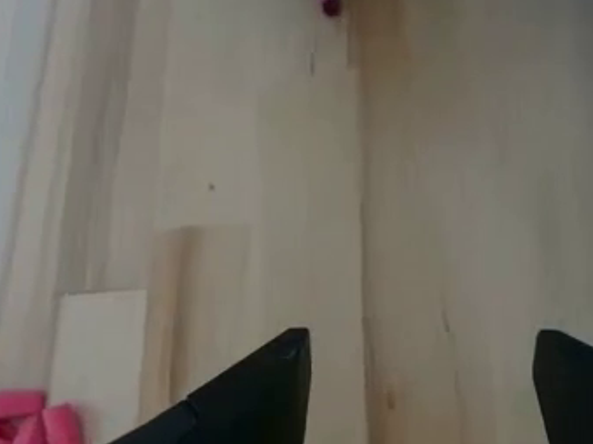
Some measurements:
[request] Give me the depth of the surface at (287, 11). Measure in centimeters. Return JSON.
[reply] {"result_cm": 26.9}
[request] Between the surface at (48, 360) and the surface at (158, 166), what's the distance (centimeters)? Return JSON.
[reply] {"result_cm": 9.4}
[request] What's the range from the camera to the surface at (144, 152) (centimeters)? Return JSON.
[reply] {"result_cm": 26.8}
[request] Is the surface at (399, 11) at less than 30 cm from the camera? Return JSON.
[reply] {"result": true}
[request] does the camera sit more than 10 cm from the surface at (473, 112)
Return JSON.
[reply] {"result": true}
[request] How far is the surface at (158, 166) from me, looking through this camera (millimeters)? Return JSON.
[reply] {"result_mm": 263}
